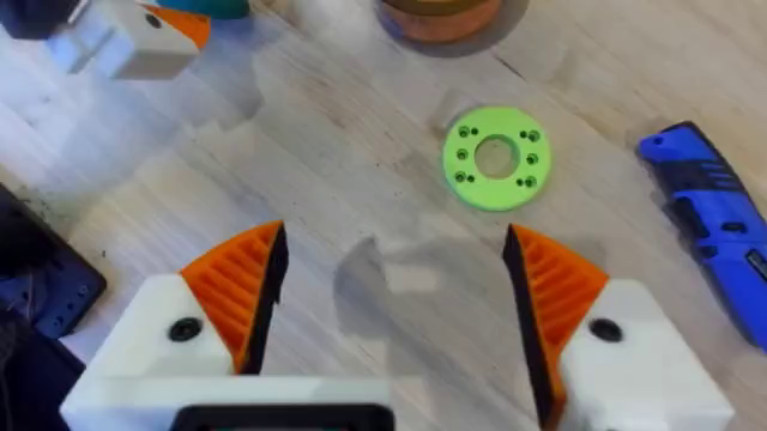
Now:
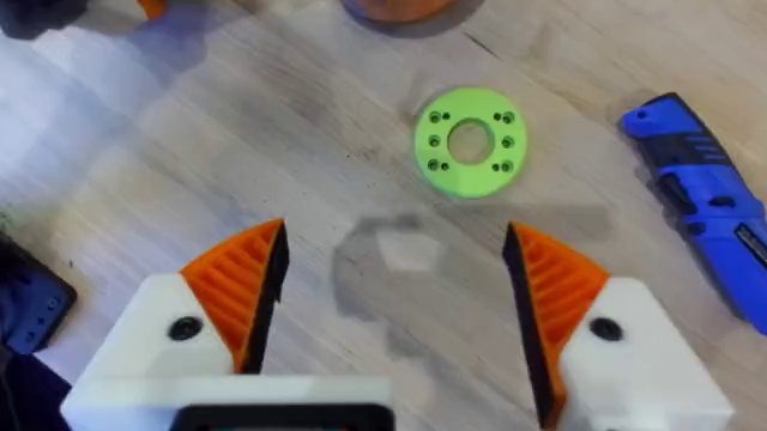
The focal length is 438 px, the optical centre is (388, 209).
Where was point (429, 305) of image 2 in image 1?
[448, 313]
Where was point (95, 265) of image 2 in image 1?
[126, 255]
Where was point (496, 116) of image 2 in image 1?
[522, 134]
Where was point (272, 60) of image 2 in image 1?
[311, 71]
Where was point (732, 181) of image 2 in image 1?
[744, 207]
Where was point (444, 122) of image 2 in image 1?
[472, 137]
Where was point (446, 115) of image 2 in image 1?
[474, 130]
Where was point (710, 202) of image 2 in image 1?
[722, 227]
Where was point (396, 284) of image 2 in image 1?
[417, 290]
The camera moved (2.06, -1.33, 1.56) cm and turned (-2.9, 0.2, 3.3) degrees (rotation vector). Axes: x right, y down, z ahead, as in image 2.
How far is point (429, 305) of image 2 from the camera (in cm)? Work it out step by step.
Same point in image 1: (448, 313)
Lens distortion: small
Corrected for the turn = (448, 313) rotated by (2.9, -0.2, -3.3) degrees = (451, 286)
Disparity in x = 451 - 429 = 22 px
Pixels from centre = 451 - 388 = 63 px
Depth = (focal length * move right - pixels from centre * move ahead) / disparity = (438 * 2.06 - 63 * 1.56) / 22 = (902.28 - 98.28) / 22 = 804 / 22 = 36.5 cm
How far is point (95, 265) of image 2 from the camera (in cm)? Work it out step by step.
Same point in image 1: (126, 255)
Lens distortion: small
Corrected for the turn = (126, 255) rotated by (2.9, -0.2, -3.3) degrees = (128, 248)
Disparity in x = 128 - 95 = 33 px
Pixels from centre = 128 - 388 = -260 px
Depth = (focal length * move right - pixels from centre * move ahead) / disparity = (438 * 2.06 - (-260) * 1.56) / 33 = (902.28 - (-405.6)) / 33 = 1307.88 / 33 = 39.6 cm
